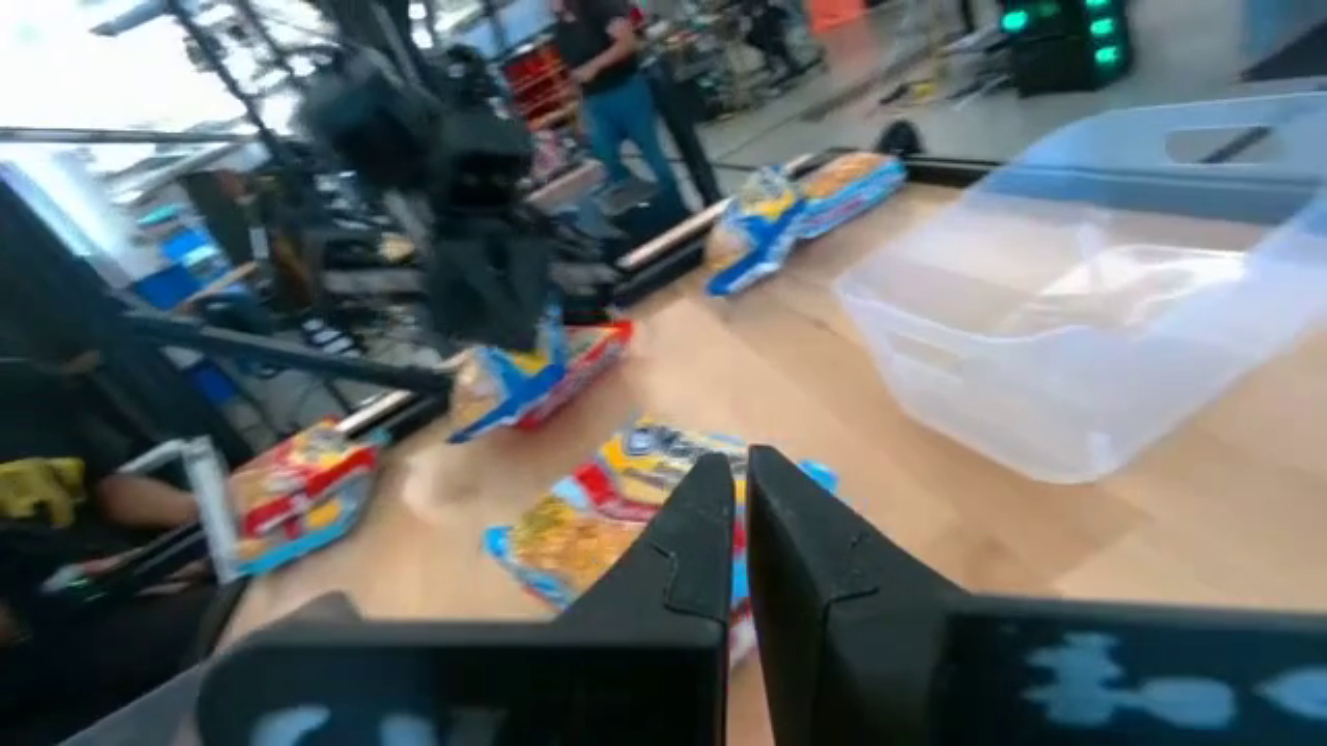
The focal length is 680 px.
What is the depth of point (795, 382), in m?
0.45
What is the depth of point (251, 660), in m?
0.04
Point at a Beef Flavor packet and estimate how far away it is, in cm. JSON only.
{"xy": [513, 384], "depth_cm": 54.0}
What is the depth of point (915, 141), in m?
0.70
